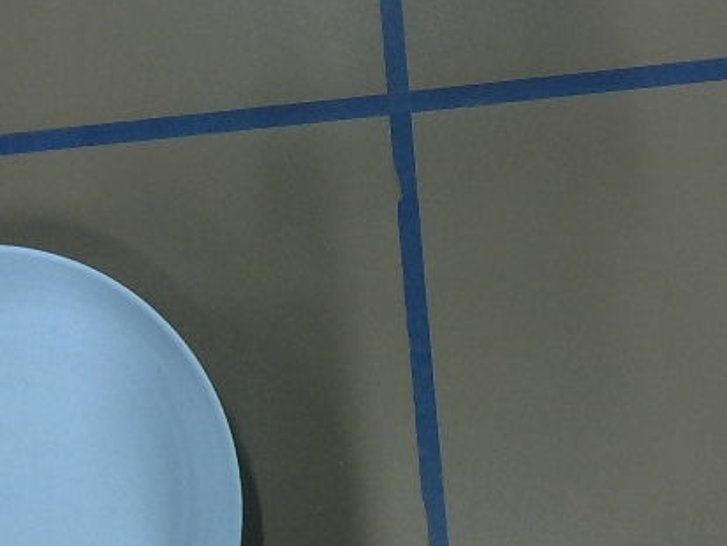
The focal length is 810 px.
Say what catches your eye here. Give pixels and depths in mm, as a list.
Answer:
- blue plate (9, 464): 389 mm

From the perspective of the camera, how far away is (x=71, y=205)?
1.284 feet

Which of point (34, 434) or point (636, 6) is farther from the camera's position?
point (34, 434)

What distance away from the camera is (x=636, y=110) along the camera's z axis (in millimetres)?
362

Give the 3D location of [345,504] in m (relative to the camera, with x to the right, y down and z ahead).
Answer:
(-0.008, 0.105, 0.374)

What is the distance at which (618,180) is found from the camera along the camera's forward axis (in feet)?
1.19

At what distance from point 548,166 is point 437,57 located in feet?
0.24

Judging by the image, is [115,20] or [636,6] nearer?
[636,6]

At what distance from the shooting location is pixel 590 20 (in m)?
0.36

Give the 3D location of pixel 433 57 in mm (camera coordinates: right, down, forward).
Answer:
(33, -100, 373)

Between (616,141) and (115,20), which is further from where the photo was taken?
(115,20)

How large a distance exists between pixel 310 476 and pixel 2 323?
6.33 inches

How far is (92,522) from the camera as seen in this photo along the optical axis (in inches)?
15.12

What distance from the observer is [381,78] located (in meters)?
0.38

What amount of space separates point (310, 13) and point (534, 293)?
6.55 inches

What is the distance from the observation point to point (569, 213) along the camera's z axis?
36.5cm

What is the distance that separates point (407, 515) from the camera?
0.37m

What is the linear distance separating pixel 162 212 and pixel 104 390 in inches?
3.41
